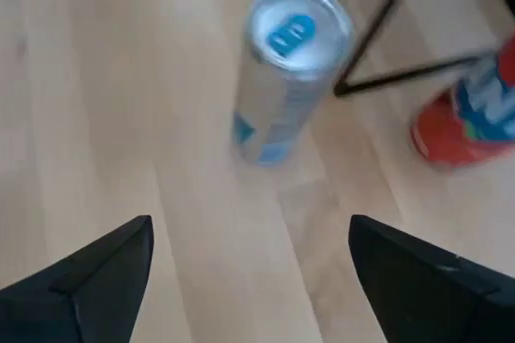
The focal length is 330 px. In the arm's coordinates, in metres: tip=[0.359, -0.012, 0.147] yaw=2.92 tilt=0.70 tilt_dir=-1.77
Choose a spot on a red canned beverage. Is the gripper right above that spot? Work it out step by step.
Red canned beverage: at (481, 120)
Spot straight below the gripper: (240, 269)
Error right in the picture ~ 0.158 m
Error up in the picture ~ 0.088 m
Picture right, in the arm's axes = (cos(yaw), sin(yaw)) = (cos(2.92), sin(2.92)) = (-0.976, 0.220)
Picture up, in the arm's axes = (-sin(yaw), cos(yaw)) = (-0.220, -0.976)
Move = error right * picture right + error up * picture up = 0.158 * (-0.976, 0.220) + 0.088 * (-0.220, -0.976) = (-0.174, -0.051) m
New position = tip + move = (0.359, -0.012) + (-0.174, -0.051) = (0.185, -0.063) m
Distance to move = sqrt((-0.174)**2 + (-0.051)**2) = 0.181 m
Lined up (within 0.02 m)? 0.181 >= 0.02, so no
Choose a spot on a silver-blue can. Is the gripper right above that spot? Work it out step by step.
Silver-blue can: at (299, 31)
Spot straight below the gripper: (240, 269)
Error right in the picture ~ 0.027 m
Error up in the picture ~ 0.099 m
Picture right, in the arm's axes = (cos(yaw), sin(yaw)) = (cos(2.92), sin(2.92)) = (-0.976, 0.220)
Picture up, in the arm's axes = (-sin(yaw), cos(yaw)) = (-0.220, -0.976)
Move = error right * picture right + error up * picture up = 0.027 * (-0.976, 0.220) + 0.099 * (-0.220, -0.976) = (-0.048, -0.091) m
New position = tip + move = (0.359, -0.012) + (-0.048, -0.091) = (0.311, -0.103) m
Distance to move = sqrt((-0.048)**2 + (-0.091)**2) = 0.103 m
Lined up (within 0.02 m)? 0.103 >= 0.02, so no
